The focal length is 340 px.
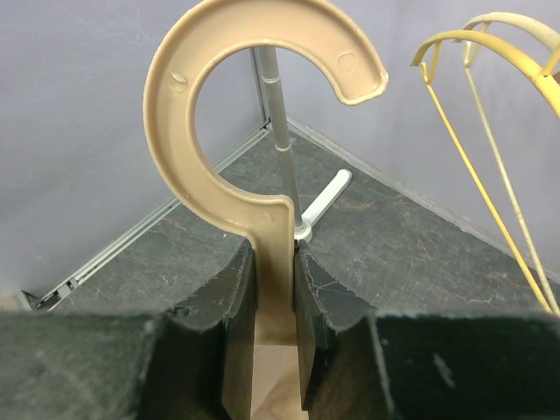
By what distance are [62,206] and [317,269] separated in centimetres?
71.9

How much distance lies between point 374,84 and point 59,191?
0.715 meters

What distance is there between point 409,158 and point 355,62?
2.064 feet

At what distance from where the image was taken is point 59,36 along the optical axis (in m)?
0.527

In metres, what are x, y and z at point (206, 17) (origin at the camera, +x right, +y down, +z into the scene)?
(-0.021, -0.056, 0.099)

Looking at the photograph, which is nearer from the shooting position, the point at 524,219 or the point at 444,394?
the point at 444,394

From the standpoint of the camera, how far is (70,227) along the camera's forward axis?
70.9 centimetres

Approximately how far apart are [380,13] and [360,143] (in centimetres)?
28.2

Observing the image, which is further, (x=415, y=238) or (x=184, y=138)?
(x=415, y=238)

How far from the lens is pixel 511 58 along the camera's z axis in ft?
0.829

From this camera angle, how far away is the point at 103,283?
70.2 centimetres

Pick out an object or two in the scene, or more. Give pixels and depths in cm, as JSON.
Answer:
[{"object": "hook", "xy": [245, 26], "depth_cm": 9.9}]

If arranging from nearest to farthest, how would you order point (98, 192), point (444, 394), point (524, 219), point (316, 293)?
point (444, 394), point (316, 293), point (524, 219), point (98, 192)

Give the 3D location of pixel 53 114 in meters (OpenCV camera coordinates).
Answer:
(-0.386, -0.165, 0.577)

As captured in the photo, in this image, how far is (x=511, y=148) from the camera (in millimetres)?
514

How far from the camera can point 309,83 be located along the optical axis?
0.769m

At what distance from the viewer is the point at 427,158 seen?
0.648 metres

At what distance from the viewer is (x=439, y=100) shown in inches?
21.65
